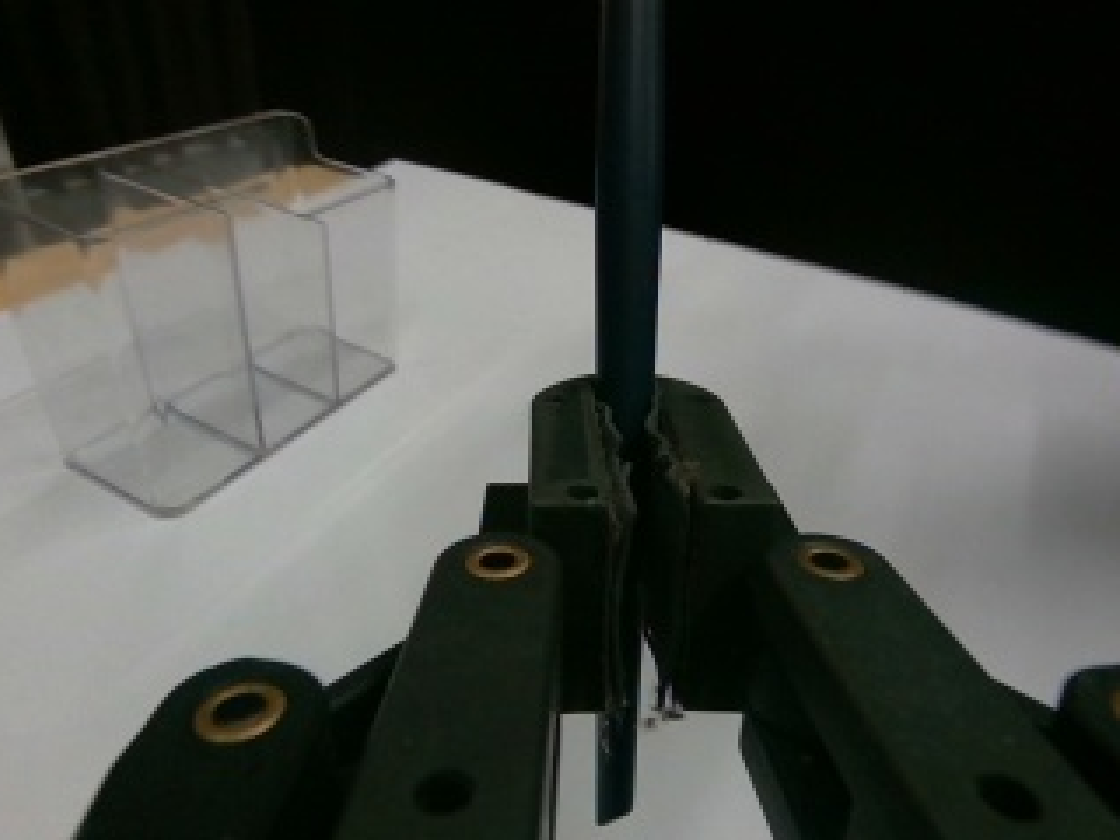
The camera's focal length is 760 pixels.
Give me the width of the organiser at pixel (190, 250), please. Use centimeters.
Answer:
13.4 centimeters
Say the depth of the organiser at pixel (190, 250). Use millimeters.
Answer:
226 millimeters
